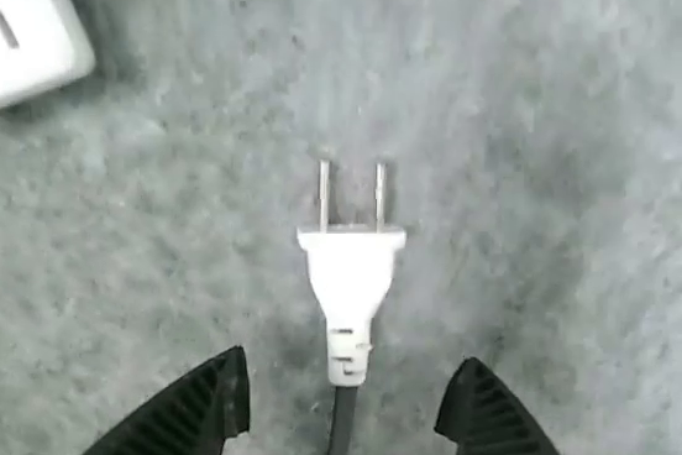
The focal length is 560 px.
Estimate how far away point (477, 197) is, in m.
0.14
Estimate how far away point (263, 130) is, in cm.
13.1
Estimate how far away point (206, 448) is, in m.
0.10
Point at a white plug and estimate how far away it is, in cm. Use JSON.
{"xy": [351, 256], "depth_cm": 13.8}
